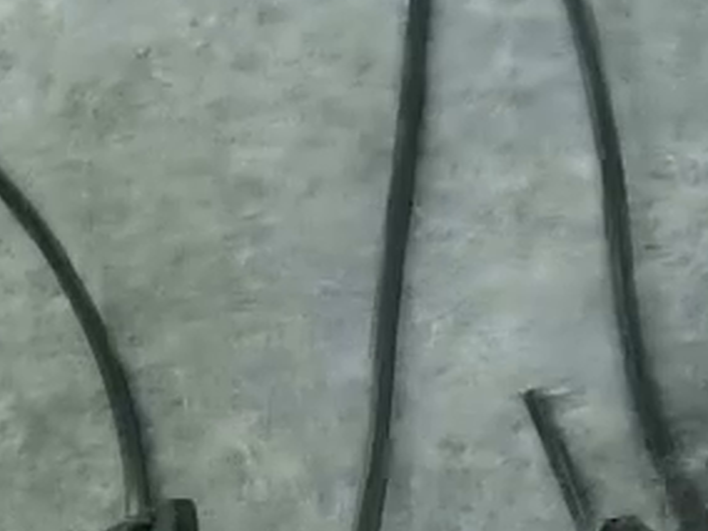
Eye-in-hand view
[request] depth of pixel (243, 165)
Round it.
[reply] 27 cm
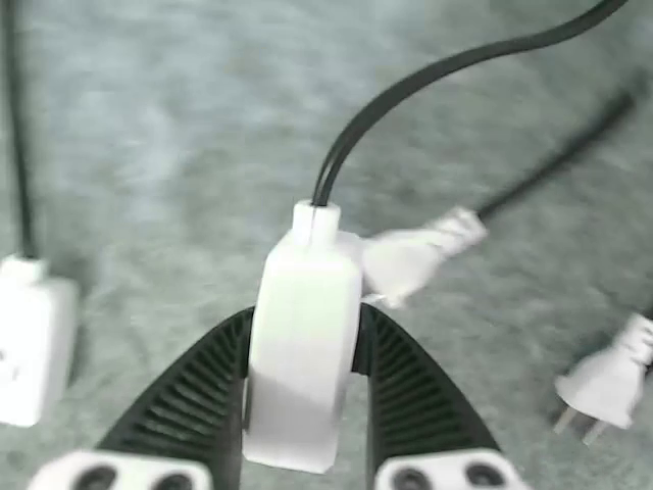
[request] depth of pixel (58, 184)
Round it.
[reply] 16 cm
